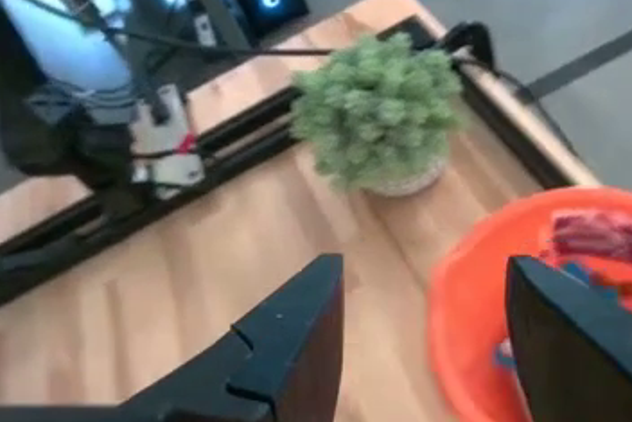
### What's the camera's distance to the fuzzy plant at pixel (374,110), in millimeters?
471 millimeters.

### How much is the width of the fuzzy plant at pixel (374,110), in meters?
0.141 meters.

